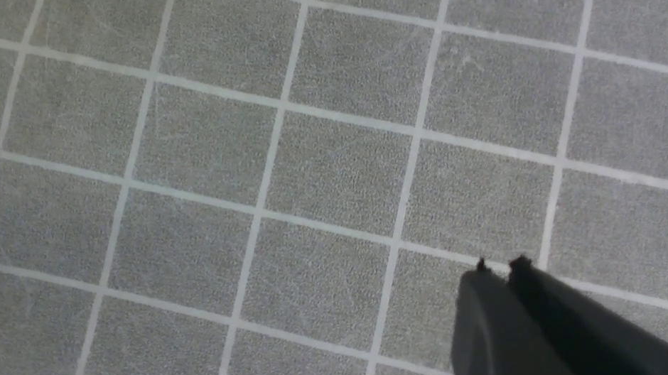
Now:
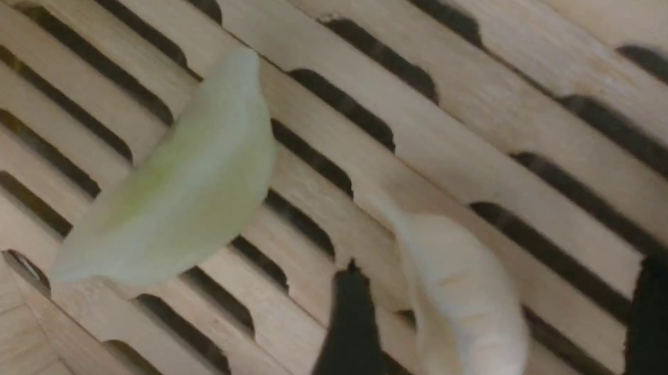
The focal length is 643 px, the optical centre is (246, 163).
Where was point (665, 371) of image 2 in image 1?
on the gripper
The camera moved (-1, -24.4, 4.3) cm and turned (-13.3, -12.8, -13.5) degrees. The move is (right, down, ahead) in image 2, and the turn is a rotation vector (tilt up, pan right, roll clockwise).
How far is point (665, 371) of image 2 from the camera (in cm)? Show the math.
In image 1: it moves with the camera, so can't triangulate
Estimated depth: about 9.7 cm
